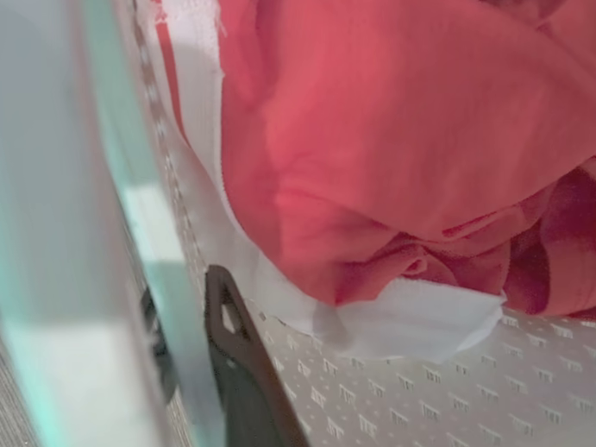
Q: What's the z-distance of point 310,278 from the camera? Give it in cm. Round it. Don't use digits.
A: Eighteen centimetres.
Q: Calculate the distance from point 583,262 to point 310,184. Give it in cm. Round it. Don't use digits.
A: Fifteen centimetres.
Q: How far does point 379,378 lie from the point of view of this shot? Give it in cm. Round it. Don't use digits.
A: Twenty-one centimetres.
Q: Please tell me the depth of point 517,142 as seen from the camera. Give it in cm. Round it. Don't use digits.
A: Eighteen centimetres.
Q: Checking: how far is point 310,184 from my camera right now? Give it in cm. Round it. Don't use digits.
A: Sixteen centimetres.
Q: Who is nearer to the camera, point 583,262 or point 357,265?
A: Point 357,265.
